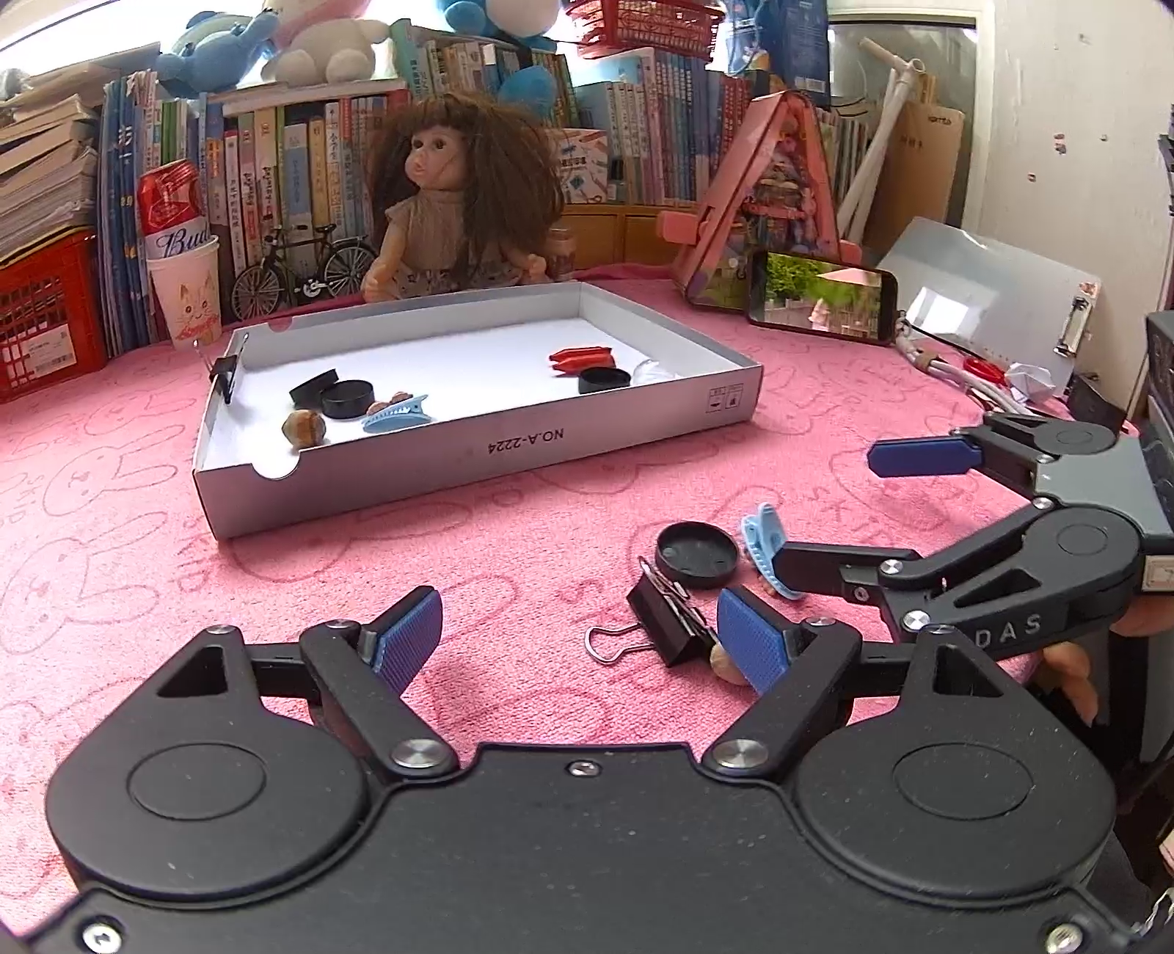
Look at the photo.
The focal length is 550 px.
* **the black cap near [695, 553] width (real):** 3.3 centimeters
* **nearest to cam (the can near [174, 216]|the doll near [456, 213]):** the can
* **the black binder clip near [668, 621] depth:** 16.8 centimeters
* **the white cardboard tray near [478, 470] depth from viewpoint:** 24.2 centimeters
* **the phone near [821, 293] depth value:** 49.4 centimeters
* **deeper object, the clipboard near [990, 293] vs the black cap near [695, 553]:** the clipboard
